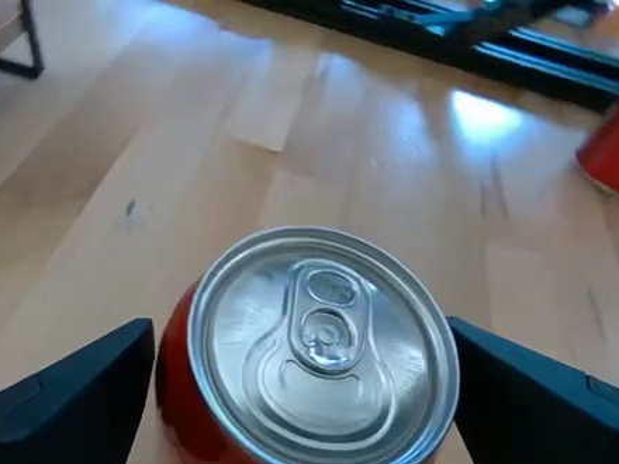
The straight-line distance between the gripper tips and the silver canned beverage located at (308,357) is 24 mm.
